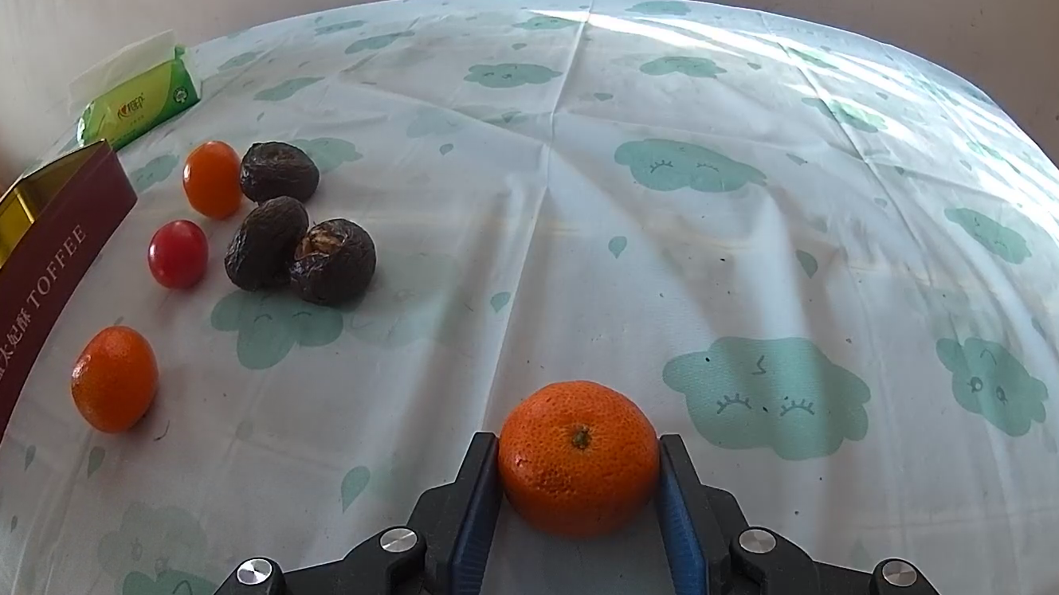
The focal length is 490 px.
is the mandarin thinner than 21 millimeters across
Yes or no?
no
So how far is the small red tomato @ (178, 253) from the mandarin @ (578, 459) in mm?
185
quick check: the mandarin or the small red tomato closer to cam?
mandarin
